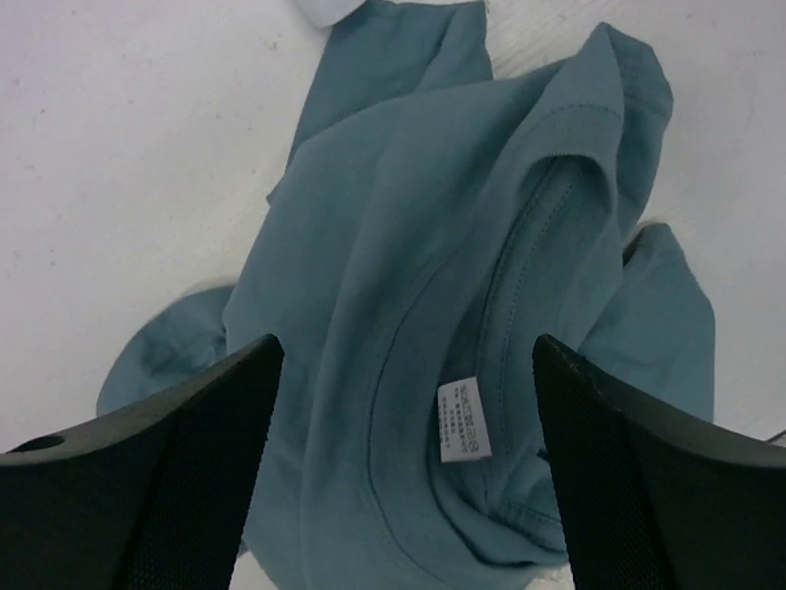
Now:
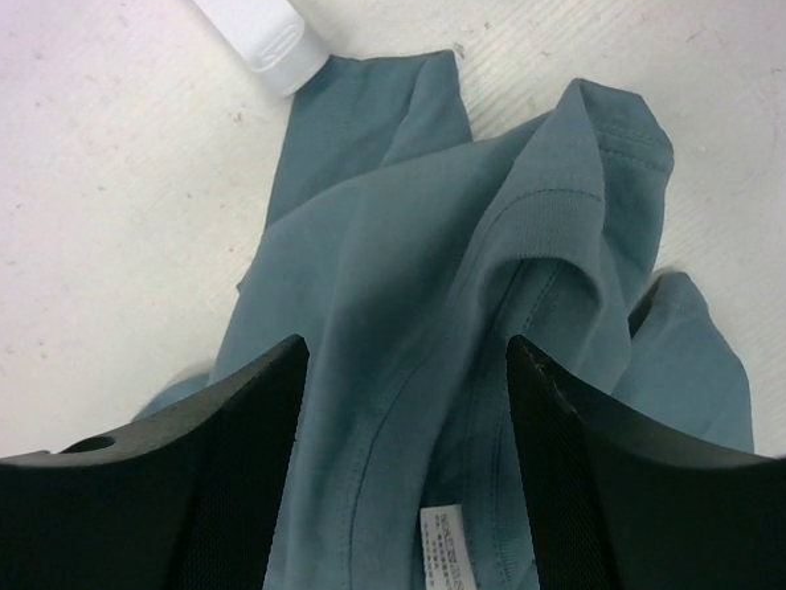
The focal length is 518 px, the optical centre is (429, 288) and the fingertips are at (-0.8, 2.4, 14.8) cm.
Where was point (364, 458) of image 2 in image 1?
[388, 345]
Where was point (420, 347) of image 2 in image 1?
[447, 247]
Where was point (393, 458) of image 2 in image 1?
[415, 344]
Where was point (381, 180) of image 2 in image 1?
[419, 102]
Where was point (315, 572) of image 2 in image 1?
[335, 445]
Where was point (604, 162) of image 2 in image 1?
[623, 90]
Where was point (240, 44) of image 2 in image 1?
out of view
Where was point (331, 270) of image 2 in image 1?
[369, 178]
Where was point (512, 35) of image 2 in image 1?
out of view
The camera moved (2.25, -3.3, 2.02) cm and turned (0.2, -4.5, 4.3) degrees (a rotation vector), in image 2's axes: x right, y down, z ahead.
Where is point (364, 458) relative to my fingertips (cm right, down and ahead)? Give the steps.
Match in image 1: (388, 345)
Lens distortion: small
Without the rotation = (388, 345) rotated by (-0.2, 4.5, -4.3) degrees = (433, 348)
Disparity in y = 348 - 458 = -110 px
Pixels from centre = 348 - 288 = 60 px
Depth = (focal length * move down - pixels from centre * move ahead) / disparity = (518 * (-3.3) - 60 * 2.02) / (-110) = (-1709.4 - 121.2) / (-110) = -1830.6 / (-110) = 16.6 cm
Right of the camera = (x - centre x) * depth / focal length = (364 - 429) * 16.6 / 518 = -2.1 cm
Down from the camera = (y - centre y) * depth / focal length = (458 - 288) * 16.6 / 518 = 5.4 cm
Offset = (right, down, depth) - fingertips = (-2.1, 5.4, 16.6) - (-0.8, 2.4, 14.8) = (-1.3, 3.0, 1.8) cm
Between the fingers? no
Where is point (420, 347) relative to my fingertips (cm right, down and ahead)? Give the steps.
Match in image 1: (447, 247)
Lens distortion: small
Without the rotation = (447, 247) rotated by (-0.2, 4.5, -4.3) degrees = (485, 246)
Disparity in y = 246 - 347 = -101 px
Pixels from centre = 246 - 288 = -42 px
Depth = (focal length * move down - pixels from centre * move ahead) / disparity = (518 * (-3.3) - (-42) * 2.02) / (-101) = (-1709.4 - (-84.84)) / (-101) = -1624.56 / (-101) = 16.1 cm
Right of the camera = (x - centre x) * depth / focal length = (420 - 429) * 16.1 / 518 = -0.3 cm
Down from the camera = (y - centre y) * depth / focal length = (347 - 288) * 16.1 / 518 = 1.8 cm
Offset = (right, down, depth) - fingertips = (-0.3, 1.8, 16.1) - (-0.8, 2.4, 14.8) = (0.5, -0.6, 1.3) cm
Between the fingers? maybe
